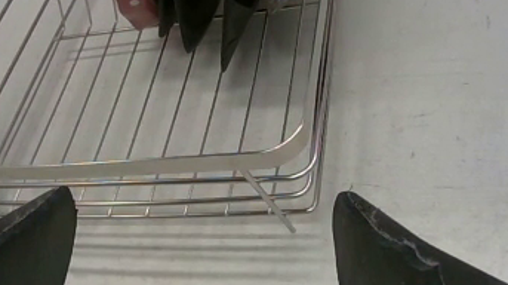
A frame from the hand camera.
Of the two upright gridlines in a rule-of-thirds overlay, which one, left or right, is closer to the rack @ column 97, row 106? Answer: Left
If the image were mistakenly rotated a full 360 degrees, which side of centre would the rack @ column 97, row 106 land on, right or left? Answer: Left
